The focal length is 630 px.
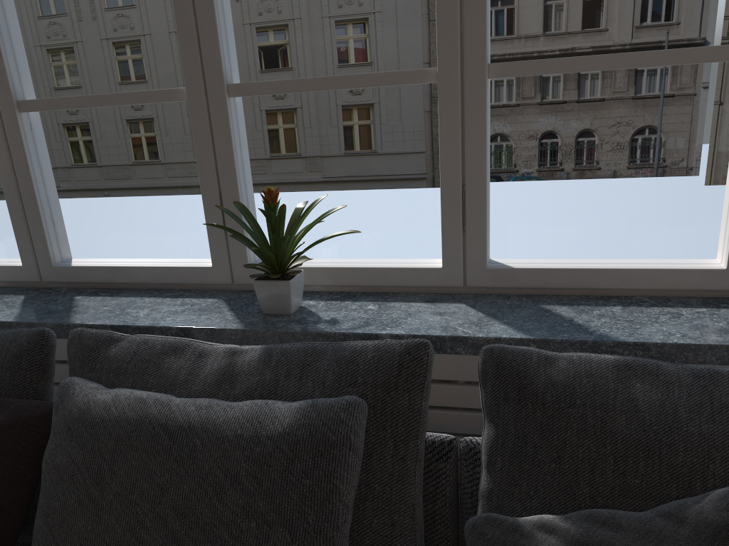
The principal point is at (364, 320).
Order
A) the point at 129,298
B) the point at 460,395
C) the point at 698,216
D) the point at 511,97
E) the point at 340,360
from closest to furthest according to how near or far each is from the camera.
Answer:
the point at 340,360
the point at 460,395
the point at 129,298
the point at 698,216
the point at 511,97

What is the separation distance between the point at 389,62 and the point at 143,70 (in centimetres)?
2237

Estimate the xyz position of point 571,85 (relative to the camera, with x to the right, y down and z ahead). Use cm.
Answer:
(1648, -1872, 5017)

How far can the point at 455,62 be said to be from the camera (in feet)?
4.97

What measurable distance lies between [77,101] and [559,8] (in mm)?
54990

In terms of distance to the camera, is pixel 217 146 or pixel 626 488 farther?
pixel 217 146

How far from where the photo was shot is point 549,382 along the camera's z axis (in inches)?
43.5

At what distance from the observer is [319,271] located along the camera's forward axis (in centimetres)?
179

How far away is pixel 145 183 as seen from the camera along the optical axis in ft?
196

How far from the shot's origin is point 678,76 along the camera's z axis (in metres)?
46.5

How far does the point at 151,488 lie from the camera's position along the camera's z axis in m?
1.14

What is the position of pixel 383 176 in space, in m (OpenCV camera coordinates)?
(1.69, -12.89, 56.43)

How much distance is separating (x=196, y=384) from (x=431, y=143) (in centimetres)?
5579

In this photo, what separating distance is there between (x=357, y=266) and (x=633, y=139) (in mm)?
53531

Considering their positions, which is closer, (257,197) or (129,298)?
(129,298)

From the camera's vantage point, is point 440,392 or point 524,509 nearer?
point 524,509

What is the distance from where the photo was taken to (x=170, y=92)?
1.74 metres

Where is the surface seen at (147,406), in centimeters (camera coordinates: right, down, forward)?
(-42, 16, 120)

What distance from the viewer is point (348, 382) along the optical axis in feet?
3.95

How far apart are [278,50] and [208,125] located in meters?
58.7

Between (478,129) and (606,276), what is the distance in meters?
0.49

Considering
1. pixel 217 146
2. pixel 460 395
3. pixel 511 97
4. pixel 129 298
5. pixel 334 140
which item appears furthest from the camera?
pixel 334 140

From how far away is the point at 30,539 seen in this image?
142cm
